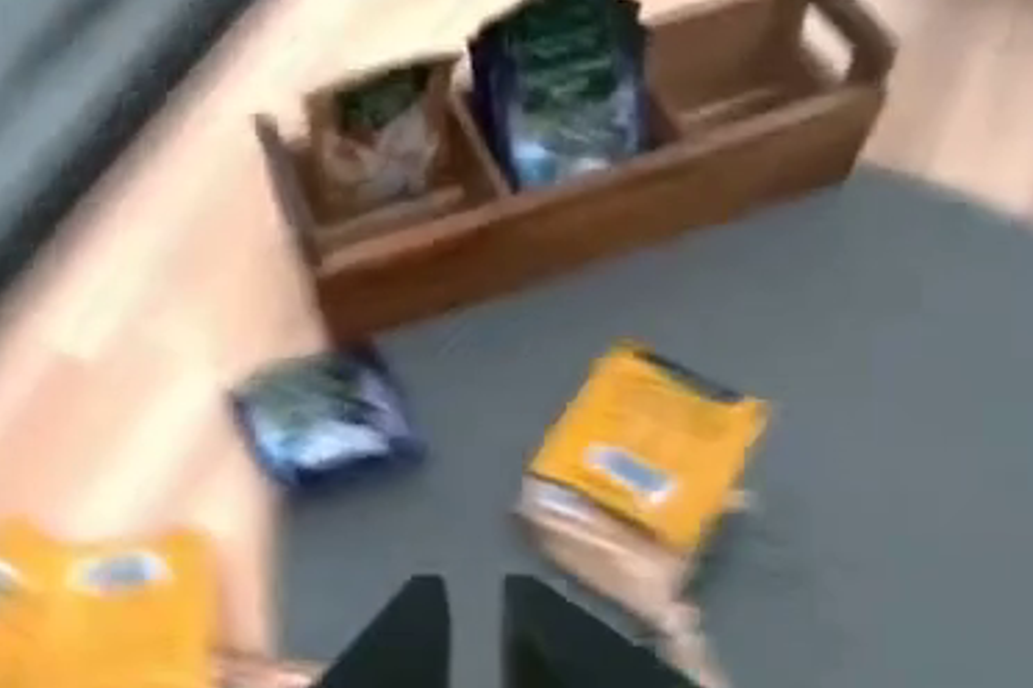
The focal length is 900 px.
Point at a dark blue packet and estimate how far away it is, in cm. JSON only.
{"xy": [326, 420], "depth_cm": 34.5}
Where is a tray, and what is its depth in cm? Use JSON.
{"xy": [612, 167], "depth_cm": 34.8}
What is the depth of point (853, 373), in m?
0.355
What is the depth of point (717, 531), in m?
0.330
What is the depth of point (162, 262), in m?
0.407
